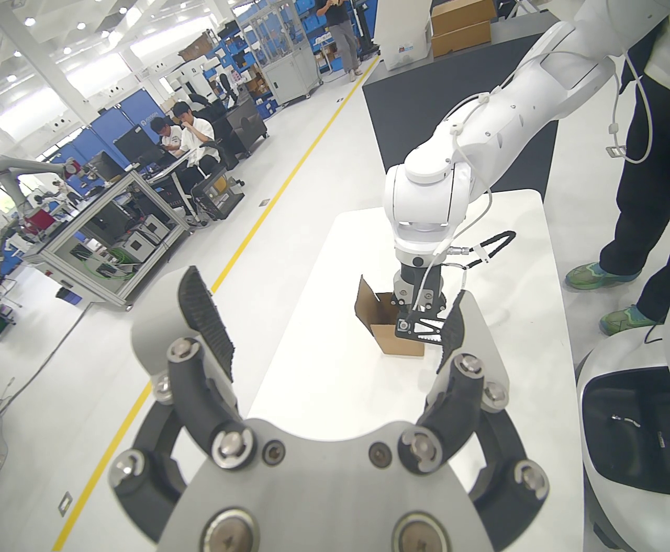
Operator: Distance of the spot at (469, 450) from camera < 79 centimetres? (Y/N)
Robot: Y
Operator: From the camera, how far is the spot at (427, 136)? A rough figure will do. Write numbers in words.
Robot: One hundred fourteen centimetres
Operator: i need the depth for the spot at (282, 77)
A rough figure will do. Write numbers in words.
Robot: Five hundred thirty-three centimetres
